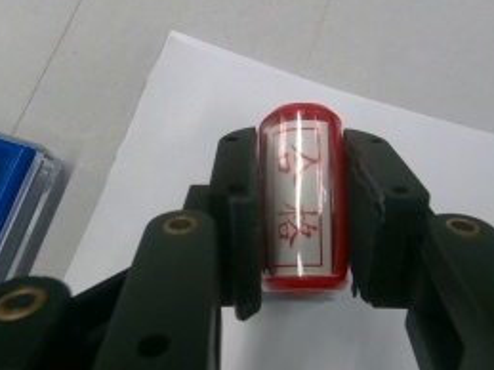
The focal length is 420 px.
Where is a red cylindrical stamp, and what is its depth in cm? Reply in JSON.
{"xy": [300, 130], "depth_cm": 10.5}
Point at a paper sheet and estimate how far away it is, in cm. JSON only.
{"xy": [319, 361], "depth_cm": 12.9}
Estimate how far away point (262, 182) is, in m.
0.107
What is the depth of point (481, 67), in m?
0.155
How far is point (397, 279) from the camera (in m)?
0.088
